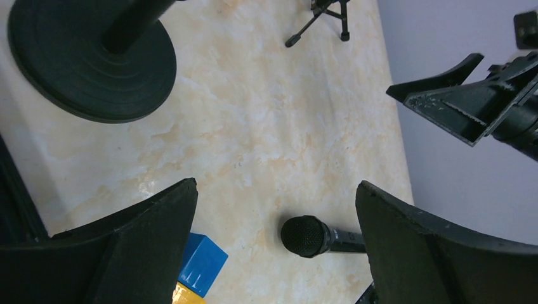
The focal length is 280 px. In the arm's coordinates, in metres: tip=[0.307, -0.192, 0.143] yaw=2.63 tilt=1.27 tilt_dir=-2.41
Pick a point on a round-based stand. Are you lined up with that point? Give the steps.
Round-based stand: pixel (109, 87)
Where the gripper would land if lowered vertically: (164, 201)
Offset right in the picture ≈ -0.060 m
Offset up in the picture ≈ 0.076 m
Picture right, in the arm's axes = (cos(yaw), sin(yaw)) = (cos(2.63), sin(2.63)) = (-0.872, 0.490)
Picture up, in the arm's axes = (-sin(yaw), cos(yaw)) = (-0.490, -0.872)
Move = offset right * picture right + offset up * picture up = -0.060 * (-0.872, 0.490) + 0.076 * (-0.490, -0.872) = (0.015, -0.096) m
New position = tip + move = (0.307, -0.192) + (0.015, -0.096) = (0.322, -0.288) m
Distance to move = sqrt(0.015^2 + (-0.096)^2) = 0.097 m
Lined up (within 0.02 m)? 0.097 >= 0.02, so no
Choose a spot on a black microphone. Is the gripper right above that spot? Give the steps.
Black microphone: pixel (309, 237)
Where the gripper would land if lowered vertically: (164, 201)
Offset right in the picture ≈ 0.154 m
Offset up in the picture ≈ -0.033 m
Picture right, in the arm's axes = (cos(yaw), sin(yaw)) = (cos(2.63), sin(2.63)) = (-0.872, 0.490)
Picture up, in the arm's axes = (-sin(yaw), cos(yaw)) = (-0.490, -0.872)
Move = offset right * picture right + offset up * picture up = 0.154 * (-0.872, 0.490) + (-0.033) * (-0.490, -0.872) = (-0.118, 0.104) m
New position = tip + move = (0.307, -0.192) + (-0.118, 0.104) = (0.189, -0.088) m
Distance to move = sqrt((-0.118)^2 + 0.104^2) = 0.157 m
Lined up (within 0.02 m)? 0.157 >= 0.02, so no
